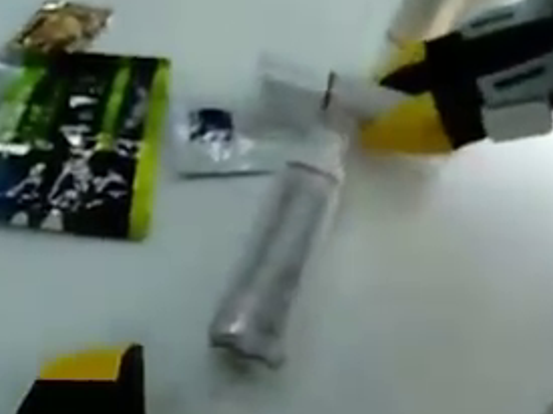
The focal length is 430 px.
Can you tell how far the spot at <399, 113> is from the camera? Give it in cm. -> 19.8 centimeters
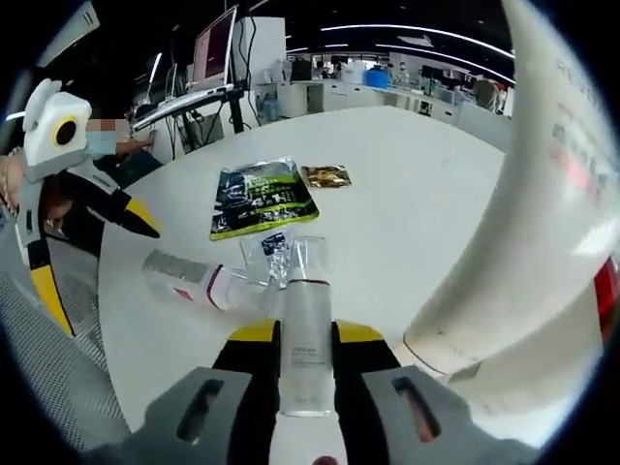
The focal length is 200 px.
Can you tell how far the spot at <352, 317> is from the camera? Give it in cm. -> 13.3 centimeters
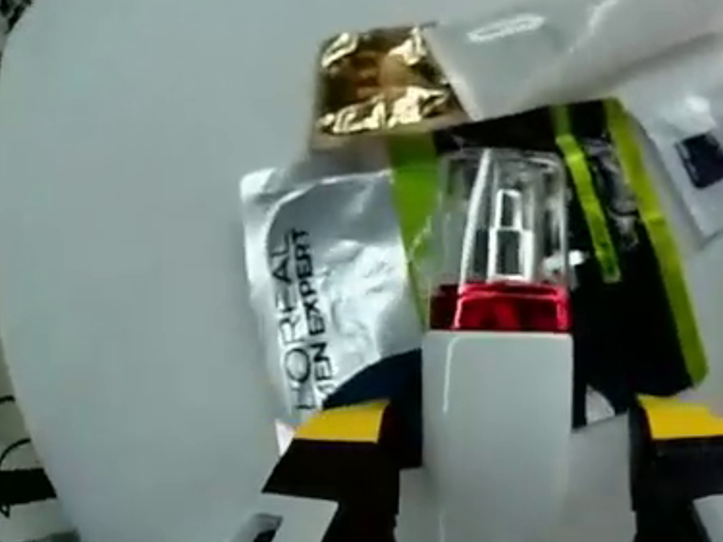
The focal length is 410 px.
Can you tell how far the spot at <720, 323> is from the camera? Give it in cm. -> 10.6 centimeters
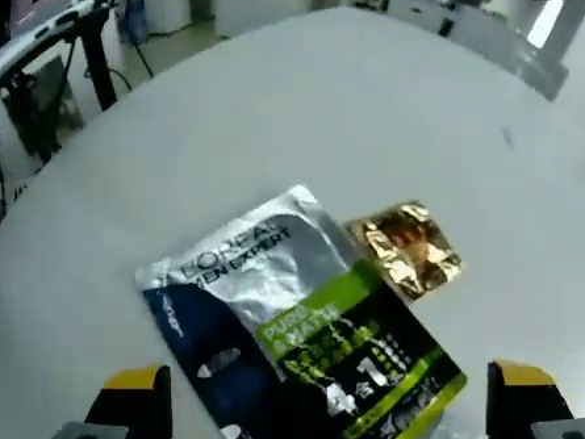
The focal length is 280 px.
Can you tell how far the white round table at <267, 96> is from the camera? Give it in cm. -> 25.9 centimeters
